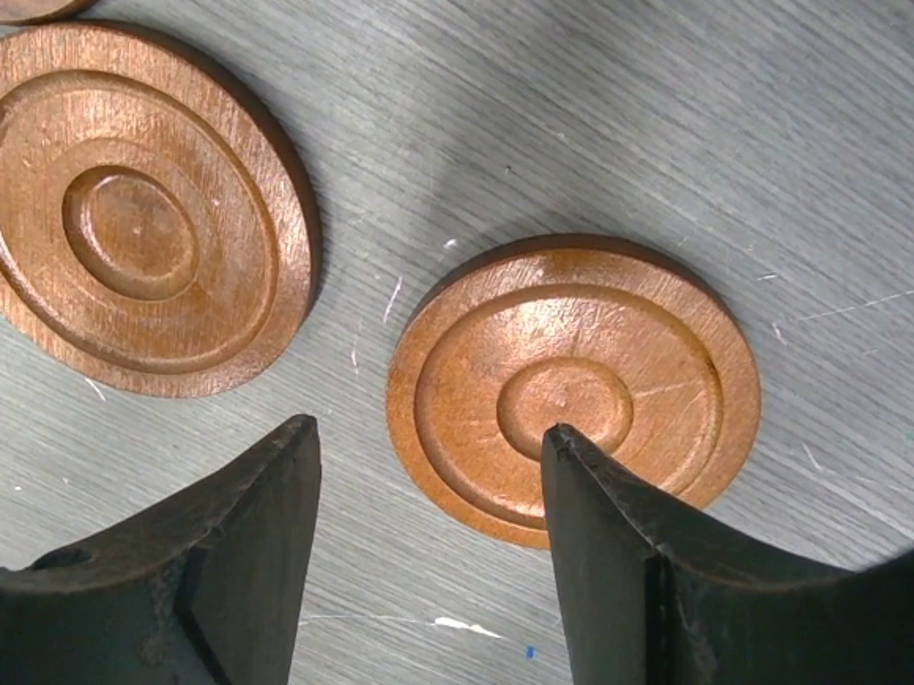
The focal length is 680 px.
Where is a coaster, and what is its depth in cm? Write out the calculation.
Pixel: (564, 336)
Endpoints: (391, 431), (744, 339)
Size in the image = √((744 − 391)² + (431 − 339)²) = 365 px
Actual size ≈ 10.5 cm
Depth = focal length × actual size ÷ size in the image = 680 × 10.5 ÷ 365 = 19.6 cm
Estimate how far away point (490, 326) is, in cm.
19.3
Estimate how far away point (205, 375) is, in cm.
21.2
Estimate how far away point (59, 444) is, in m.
0.25
